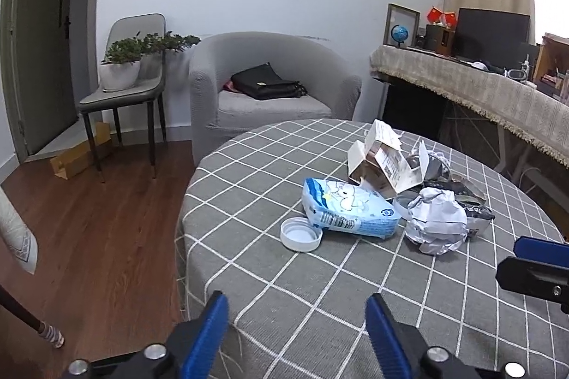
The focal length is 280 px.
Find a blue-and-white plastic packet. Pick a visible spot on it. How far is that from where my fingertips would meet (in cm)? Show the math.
Where the fingertips would meet: pixel (295, 298), depth ≈ 13.1 cm
Blue-and-white plastic packet: pixel (351, 208), depth ≈ 23.1 cm
Forward = object depth - fingertip depth = 23.1 - 13.1 = 10.0 cm
Right of the fingertips ≈ 4.6 cm
Down from the fingertips ≈ -4.9 cm
Straight-line distance = sqrt(forward^2 + right^2 + down^2) = sqrt(10.0^2 + 4.6^2 + (-4.9)^2) = 12.0 cm
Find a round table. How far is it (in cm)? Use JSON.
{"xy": [297, 288], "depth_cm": 17.8}
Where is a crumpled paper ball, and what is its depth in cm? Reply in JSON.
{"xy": [435, 218], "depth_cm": 20.1}
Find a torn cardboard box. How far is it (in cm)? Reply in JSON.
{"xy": [383, 159], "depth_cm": 25.4}
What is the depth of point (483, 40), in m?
1.076
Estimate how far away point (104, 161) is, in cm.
136.2
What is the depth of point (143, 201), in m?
1.093
